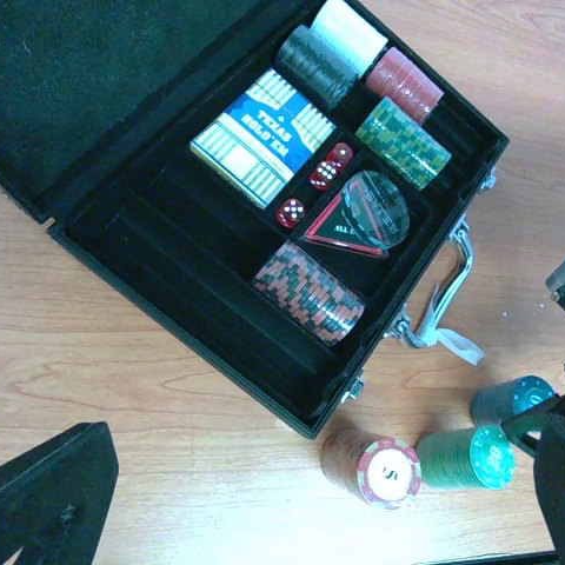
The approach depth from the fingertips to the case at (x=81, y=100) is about 197 mm.
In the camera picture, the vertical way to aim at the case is up.
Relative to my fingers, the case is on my left.
